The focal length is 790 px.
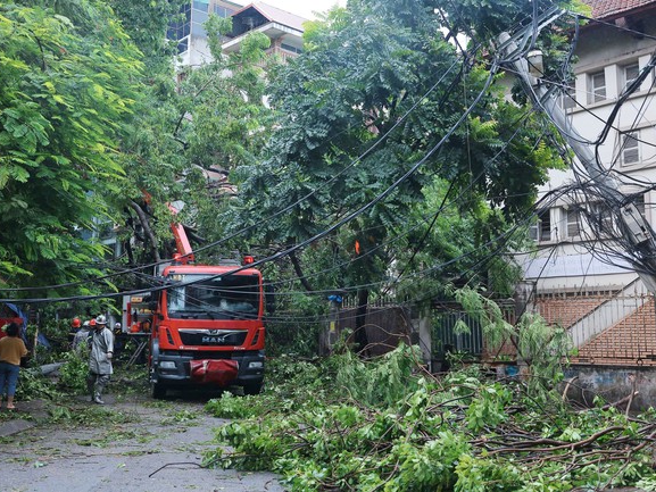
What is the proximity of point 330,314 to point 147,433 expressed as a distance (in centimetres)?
827

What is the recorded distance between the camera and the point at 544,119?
43.2 feet

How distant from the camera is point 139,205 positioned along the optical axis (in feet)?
71.8

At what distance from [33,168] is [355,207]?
6793 millimetres

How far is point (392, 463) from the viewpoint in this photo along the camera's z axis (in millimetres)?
7909

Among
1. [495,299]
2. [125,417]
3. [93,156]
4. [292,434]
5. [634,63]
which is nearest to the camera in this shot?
[292,434]

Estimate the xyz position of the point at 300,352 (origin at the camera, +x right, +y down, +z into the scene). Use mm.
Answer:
(-839, 3286, 24226)

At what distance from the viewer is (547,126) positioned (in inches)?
540

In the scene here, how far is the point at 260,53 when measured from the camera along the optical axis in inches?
1020

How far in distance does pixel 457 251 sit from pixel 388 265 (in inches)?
69.0

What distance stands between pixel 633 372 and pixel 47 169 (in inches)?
442

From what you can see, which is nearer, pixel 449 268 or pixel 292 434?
pixel 292 434

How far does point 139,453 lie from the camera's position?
10685 mm

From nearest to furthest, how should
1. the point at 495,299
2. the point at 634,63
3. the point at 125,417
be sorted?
the point at 125,417
the point at 495,299
the point at 634,63

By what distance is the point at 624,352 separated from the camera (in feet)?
50.9

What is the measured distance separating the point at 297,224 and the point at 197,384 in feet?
16.5

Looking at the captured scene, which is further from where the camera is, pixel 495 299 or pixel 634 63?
pixel 634 63

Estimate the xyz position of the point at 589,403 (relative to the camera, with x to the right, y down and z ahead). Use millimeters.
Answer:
(5174, 3127, 15545)

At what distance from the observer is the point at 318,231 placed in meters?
16.2

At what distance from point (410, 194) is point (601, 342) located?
4884 mm

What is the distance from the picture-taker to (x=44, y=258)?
38.9ft

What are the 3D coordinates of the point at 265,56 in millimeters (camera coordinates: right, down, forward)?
(-2101, -6380, 26486)

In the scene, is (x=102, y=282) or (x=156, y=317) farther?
(x=156, y=317)
